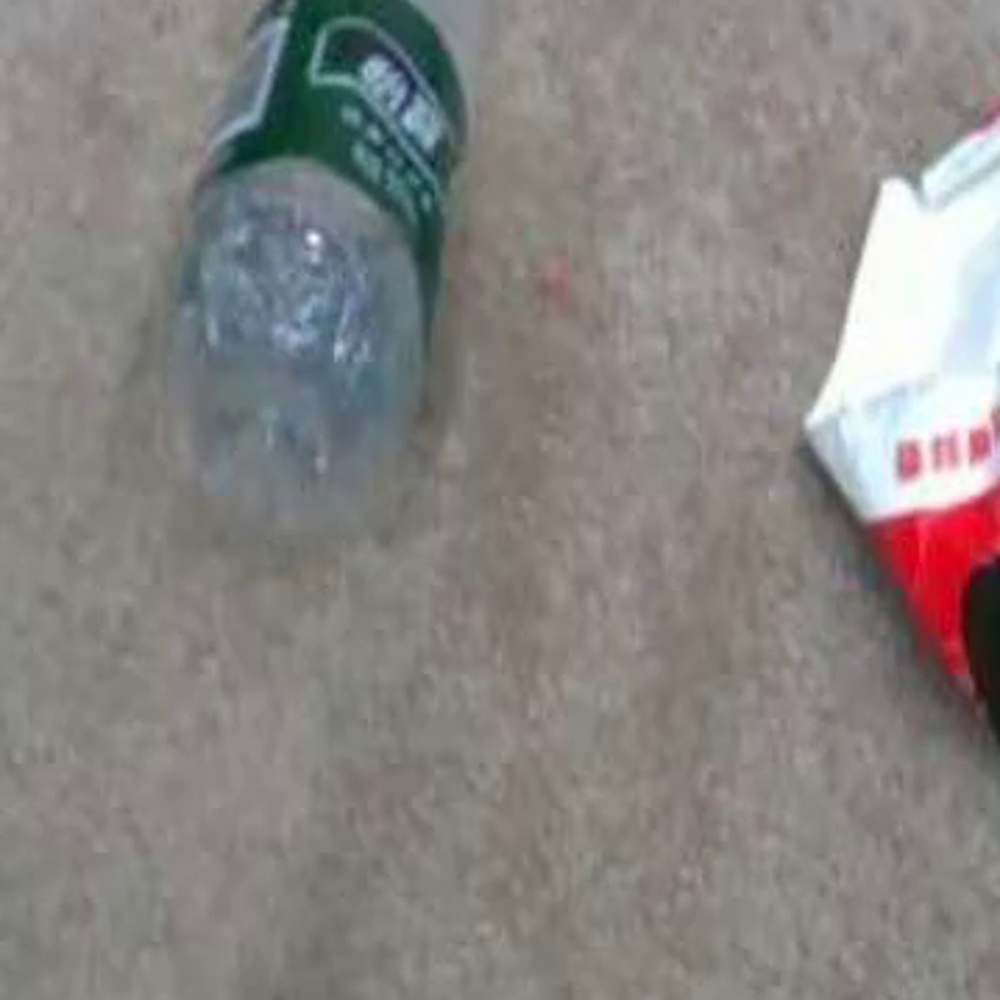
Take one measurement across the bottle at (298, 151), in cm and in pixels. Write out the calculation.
Actual span ~ 5.6 cm
Endpoints: (210, 140), (456, 173)
Span in the image = sqrt((456 - 210)**2 + (173 - 140)**2) = 248 px
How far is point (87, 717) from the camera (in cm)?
30.2
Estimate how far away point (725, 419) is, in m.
0.329
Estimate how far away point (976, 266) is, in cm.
32.1
